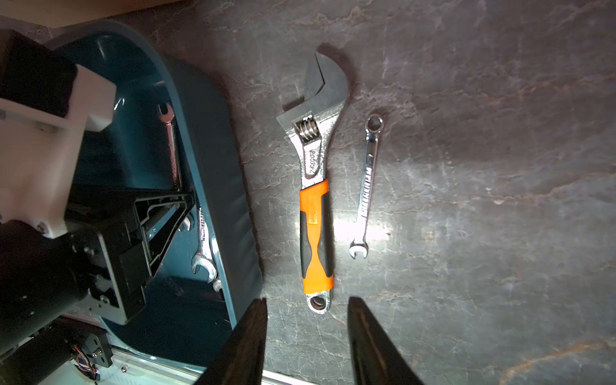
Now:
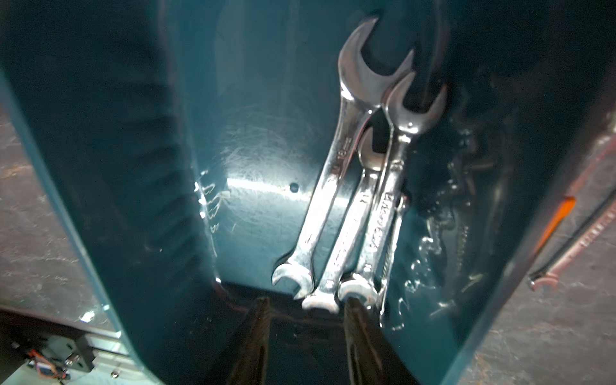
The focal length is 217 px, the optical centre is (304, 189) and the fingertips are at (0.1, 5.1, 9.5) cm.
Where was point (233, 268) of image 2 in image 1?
[171, 264]
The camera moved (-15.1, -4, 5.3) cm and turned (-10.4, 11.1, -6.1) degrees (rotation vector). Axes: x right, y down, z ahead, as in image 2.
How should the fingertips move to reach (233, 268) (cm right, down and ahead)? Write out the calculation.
Match in image 1: (171, 264)
Lens distortion: small
Without the rotation = (171, 264) rotated by (10.4, -11.1, 6.1) degrees = (106, 212)
Parallax in x = 106 - 233 = -127 px
Pixels from centre = 106 - 304 = -198 px
Depth = (focal length * move right - pixels from centre * move ahead) / parallax = (217 * (-15.1) - (-198) * 5.3) / (-127) = (-3276.7 - (-1049.4)) / (-127) = -2227.3 / (-127) = 17.5 cm
Right of the camera: about -5.8 cm
Down from the camera: about 5.9 cm
Offset = (right, down, depth) - fingertips = (-5.8, 5.9, 17.5) - (0.1, 5.1, 9.5) = (-5.9, 0.8, 8.0) cm
Is that point where the fingertips would close? no
